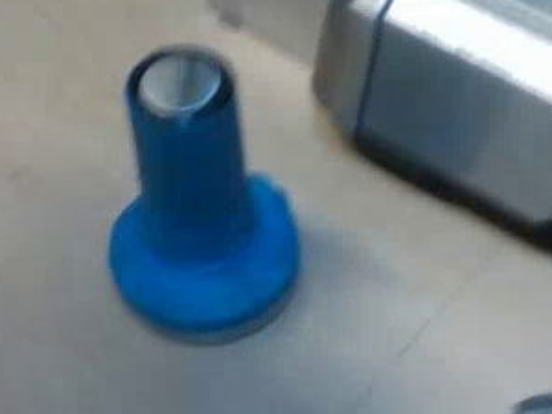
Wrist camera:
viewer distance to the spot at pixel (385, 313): 29.6 centimeters
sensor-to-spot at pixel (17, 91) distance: 35.4 centimeters
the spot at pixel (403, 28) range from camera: 29.1 centimeters
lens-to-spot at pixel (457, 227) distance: 31.4 centimeters
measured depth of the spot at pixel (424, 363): 28.5 centimeters
